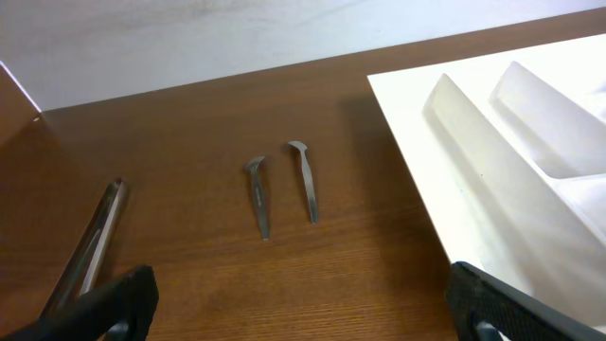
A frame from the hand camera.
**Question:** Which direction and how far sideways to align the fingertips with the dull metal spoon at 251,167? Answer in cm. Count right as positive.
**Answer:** -6.4

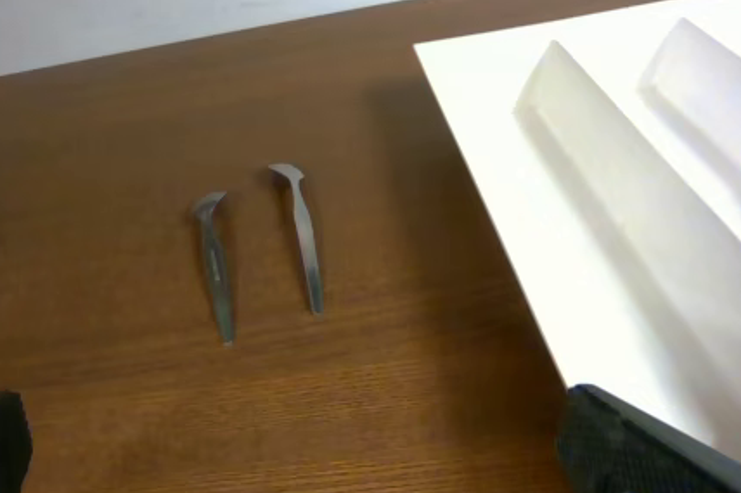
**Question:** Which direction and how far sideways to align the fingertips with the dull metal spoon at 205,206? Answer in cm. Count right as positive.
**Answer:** -6.2

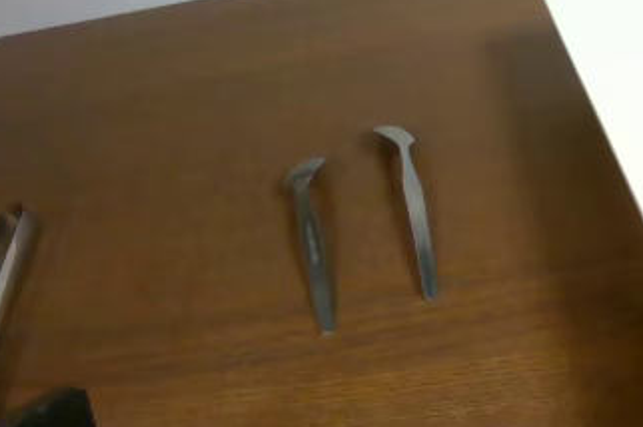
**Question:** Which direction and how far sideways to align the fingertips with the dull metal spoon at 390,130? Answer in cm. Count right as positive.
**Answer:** -1.1

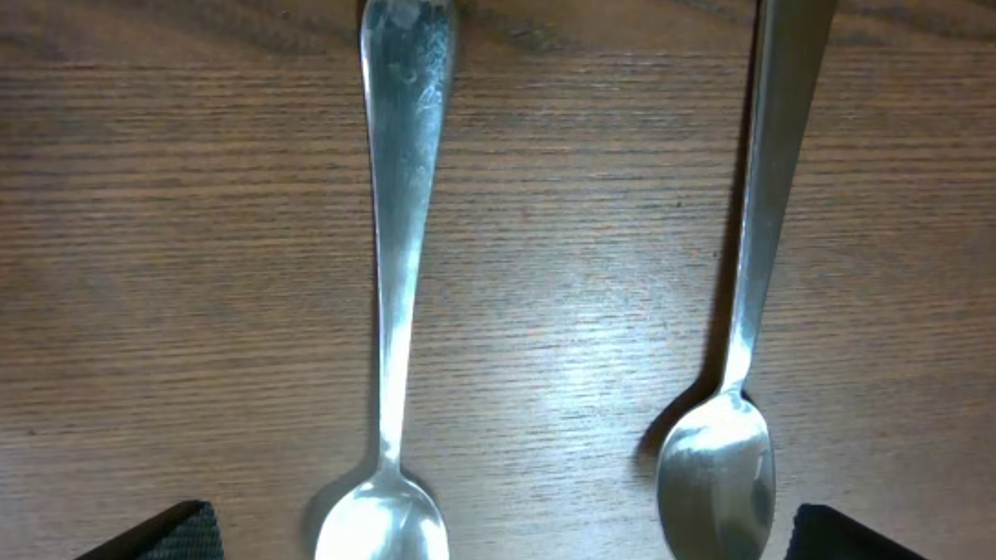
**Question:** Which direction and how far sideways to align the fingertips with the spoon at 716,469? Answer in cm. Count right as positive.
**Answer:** 6.8

